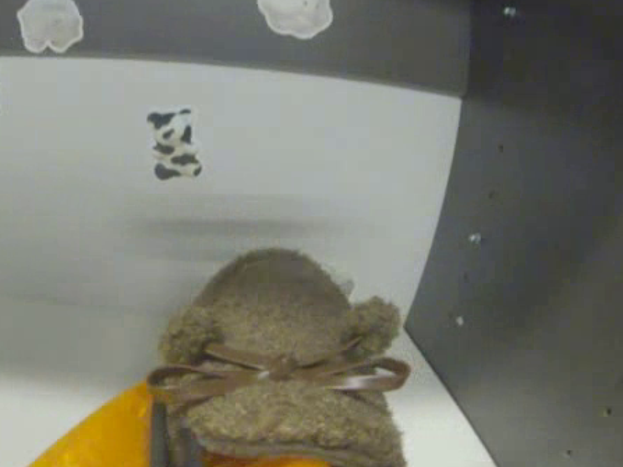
What depth would a depth sensor at the camera report for the point at (481, 363)? Roughly is fine. 256 mm.
Give the 3D distance separating the point at (356, 46) and the point at (127, 39). Roughly is fine. 142 mm.
quick check: the point at (436, 280) or the point at (356, 46) closer to cam? The point at (356, 46).
Work out how much farther the point at (462, 174) lies from the camera than the point at (127, 39) does. Roughly is fine. 74 mm.
